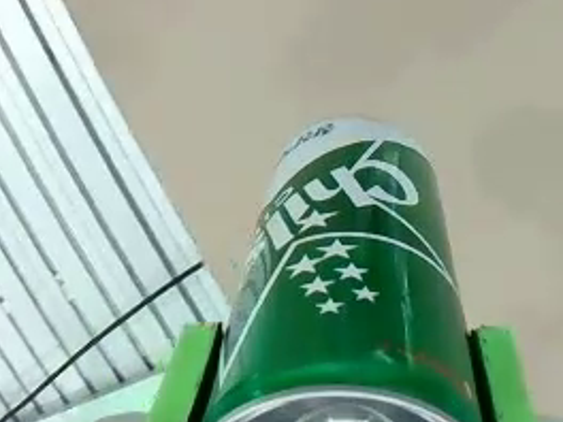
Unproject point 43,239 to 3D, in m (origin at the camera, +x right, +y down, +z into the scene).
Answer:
(-0.181, 0.023, 0.567)

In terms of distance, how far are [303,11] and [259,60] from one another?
0.106 feet

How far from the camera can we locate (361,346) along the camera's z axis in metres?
0.11

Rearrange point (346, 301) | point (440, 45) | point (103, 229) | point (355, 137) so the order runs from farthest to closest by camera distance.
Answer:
point (103, 229) > point (440, 45) > point (355, 137) > point (346, 301)

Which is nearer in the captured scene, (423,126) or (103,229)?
(423,126)

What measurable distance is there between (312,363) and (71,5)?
0.31 meters

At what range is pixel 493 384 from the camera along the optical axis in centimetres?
12.2

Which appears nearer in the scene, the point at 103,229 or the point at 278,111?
the point at 278,111

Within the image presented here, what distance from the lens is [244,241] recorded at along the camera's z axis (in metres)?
0.40

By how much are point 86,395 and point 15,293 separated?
101mm

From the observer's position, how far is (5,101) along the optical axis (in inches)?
21.12

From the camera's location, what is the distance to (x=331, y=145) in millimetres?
184

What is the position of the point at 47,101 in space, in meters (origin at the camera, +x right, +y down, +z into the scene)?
(-0.168, -0.077, 0.532)

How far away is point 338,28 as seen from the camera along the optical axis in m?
0.35

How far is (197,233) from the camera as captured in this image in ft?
1.30

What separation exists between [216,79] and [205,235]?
0.265ft

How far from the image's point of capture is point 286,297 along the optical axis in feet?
0.42

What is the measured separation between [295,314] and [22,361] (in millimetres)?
544

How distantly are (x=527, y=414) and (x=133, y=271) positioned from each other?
0.47 meters

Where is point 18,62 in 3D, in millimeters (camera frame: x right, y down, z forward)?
(-191, -104, 527)

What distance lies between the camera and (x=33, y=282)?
581 mm

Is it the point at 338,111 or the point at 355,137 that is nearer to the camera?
the point at 355,137

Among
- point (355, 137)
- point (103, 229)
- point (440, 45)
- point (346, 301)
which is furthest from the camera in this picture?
point (103, 229)
